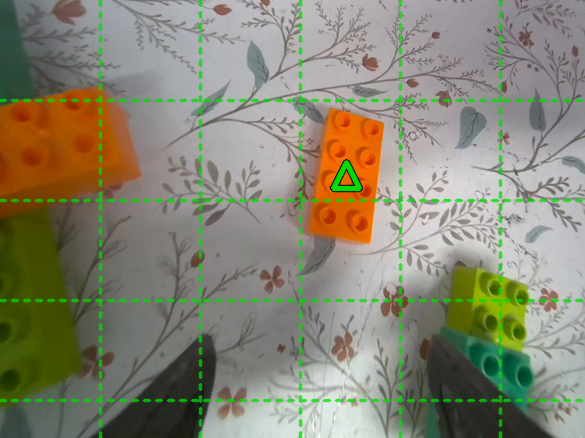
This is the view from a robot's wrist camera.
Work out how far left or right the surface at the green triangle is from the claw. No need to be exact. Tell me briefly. Just about 1 cm to the right.
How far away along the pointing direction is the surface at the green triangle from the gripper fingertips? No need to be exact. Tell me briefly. Close to 7 cm.
